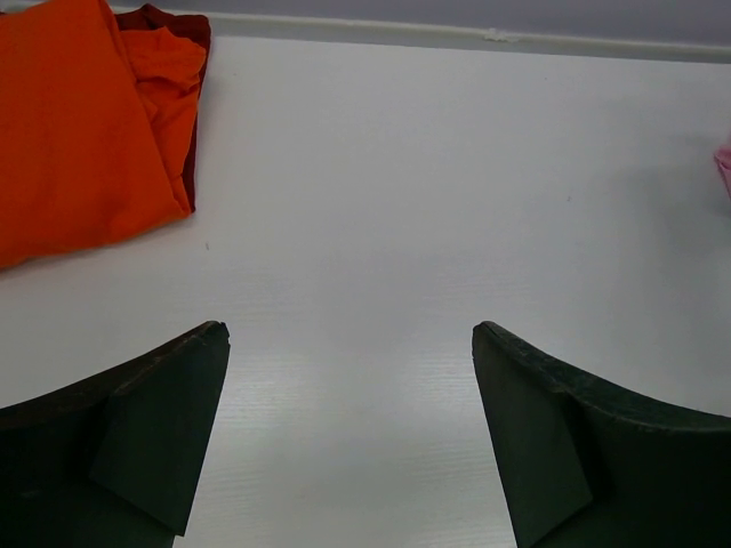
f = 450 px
[request] Give me the depth of the orange t-shirt located at [79, 126]. In millimeters, please.
[reply] 356 mm
[request] what is distance of the spot at [262, 260] to the camera
In millimeters, please.
[reply] 404 mm
[request] closer one? the spot at [288, 249] / the spot at [624, 472]
[reply] the spot at [624, 472]
[request] Find the distance between the spot at [73, 73] and the camera. In millimeters, please.
[reply] 358 mm
[request] In this image, which is closer: the spot at [184, 459] or the spot at [572, 411]?
[reply] the spot at [572, 411]
